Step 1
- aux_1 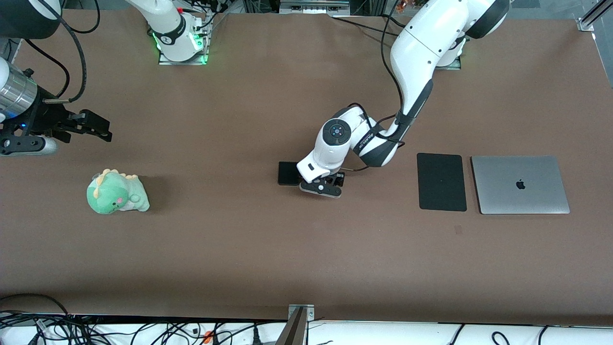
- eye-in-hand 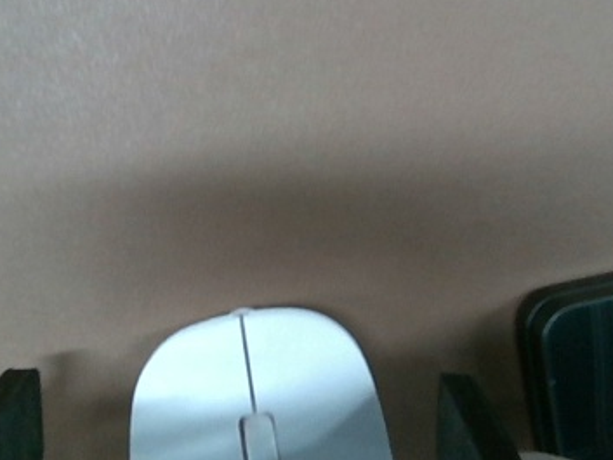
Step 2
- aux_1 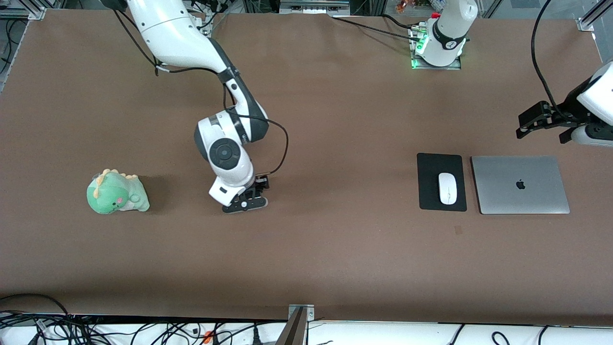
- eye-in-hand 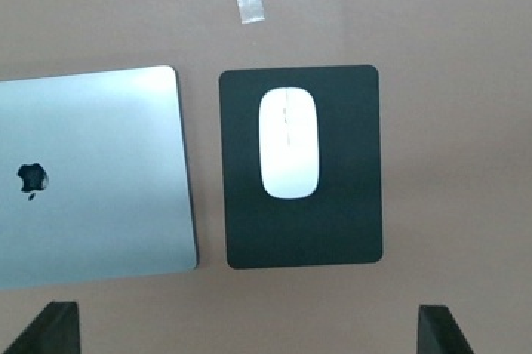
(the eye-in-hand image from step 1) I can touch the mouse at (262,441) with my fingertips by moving one centimetre to the right, one centimetre down and one centimetre back.
